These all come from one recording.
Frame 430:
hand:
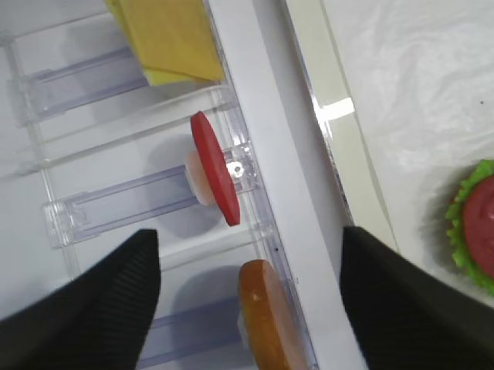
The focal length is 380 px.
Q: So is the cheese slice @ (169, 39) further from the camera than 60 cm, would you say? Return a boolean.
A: false
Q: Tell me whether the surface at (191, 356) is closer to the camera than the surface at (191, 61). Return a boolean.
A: false
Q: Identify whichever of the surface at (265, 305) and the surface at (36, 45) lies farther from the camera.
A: surface at (36, 45)
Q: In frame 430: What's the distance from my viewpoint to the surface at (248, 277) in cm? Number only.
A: 23.4
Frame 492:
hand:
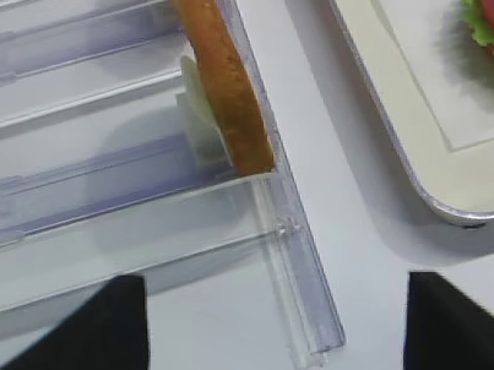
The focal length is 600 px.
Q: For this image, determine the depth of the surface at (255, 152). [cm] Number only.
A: 27.2
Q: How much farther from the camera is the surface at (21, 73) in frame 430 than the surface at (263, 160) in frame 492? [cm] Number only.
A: 5.0
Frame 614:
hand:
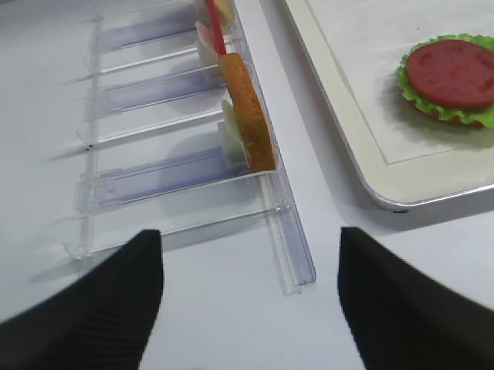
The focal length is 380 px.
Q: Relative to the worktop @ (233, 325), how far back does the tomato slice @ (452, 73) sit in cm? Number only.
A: 6.2
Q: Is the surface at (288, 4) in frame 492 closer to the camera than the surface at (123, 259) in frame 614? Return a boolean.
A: false
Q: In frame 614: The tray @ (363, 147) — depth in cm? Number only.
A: 33.3
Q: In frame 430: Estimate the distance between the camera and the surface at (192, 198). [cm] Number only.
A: 31.7
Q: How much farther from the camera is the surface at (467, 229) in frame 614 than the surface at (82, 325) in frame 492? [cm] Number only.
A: 18.7
